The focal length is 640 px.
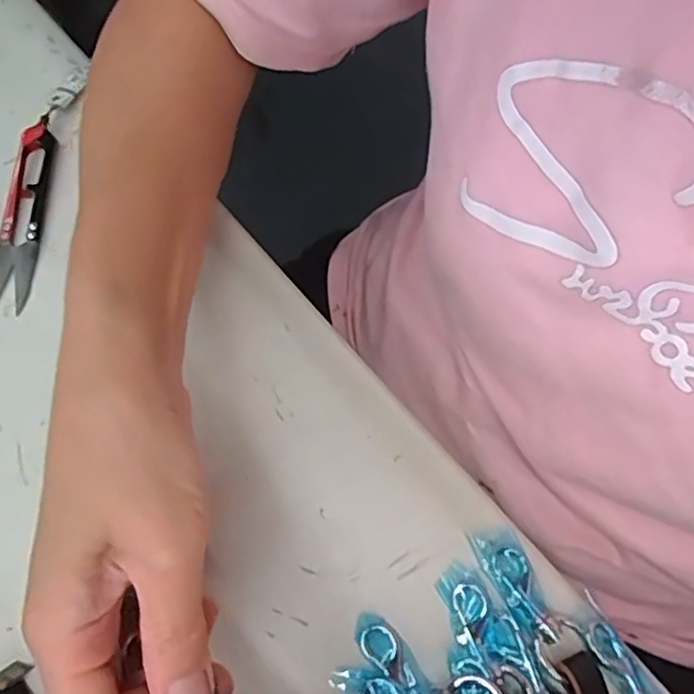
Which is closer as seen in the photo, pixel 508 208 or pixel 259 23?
pixel 508 208

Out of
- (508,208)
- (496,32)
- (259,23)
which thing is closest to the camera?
(496,32)

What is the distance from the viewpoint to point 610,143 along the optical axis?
21.3cm

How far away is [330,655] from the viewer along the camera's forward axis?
0.257 metres

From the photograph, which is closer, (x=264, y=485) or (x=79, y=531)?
(x=79, y=531)

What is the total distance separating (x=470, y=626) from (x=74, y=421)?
0.555 ft

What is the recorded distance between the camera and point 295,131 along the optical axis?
1.725 feet

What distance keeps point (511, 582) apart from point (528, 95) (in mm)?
183

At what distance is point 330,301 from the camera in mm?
471

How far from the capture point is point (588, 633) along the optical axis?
10.24 inches

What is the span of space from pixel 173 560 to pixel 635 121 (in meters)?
0.197

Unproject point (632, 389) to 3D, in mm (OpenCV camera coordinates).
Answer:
(107, 15, 255)

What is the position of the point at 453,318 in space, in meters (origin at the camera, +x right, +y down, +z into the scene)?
(0.052, -0.015, 0.326)

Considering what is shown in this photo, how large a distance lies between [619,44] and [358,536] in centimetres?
20.3

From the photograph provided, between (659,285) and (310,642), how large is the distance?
0.186m

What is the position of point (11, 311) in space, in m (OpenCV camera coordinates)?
(-0.169, -0.018, 0.304)

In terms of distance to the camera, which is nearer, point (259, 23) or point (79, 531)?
point (79, 531)

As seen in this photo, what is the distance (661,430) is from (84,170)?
24.5cm

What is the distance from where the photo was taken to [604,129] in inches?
8.33

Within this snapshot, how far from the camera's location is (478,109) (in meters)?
0.237

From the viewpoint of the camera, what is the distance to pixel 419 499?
27.8cm

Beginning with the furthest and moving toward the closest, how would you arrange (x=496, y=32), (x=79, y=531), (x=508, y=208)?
(x=508, y=208)
(x=496, y=32)
(x=79, y=531)

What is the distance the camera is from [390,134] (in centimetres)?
56.2
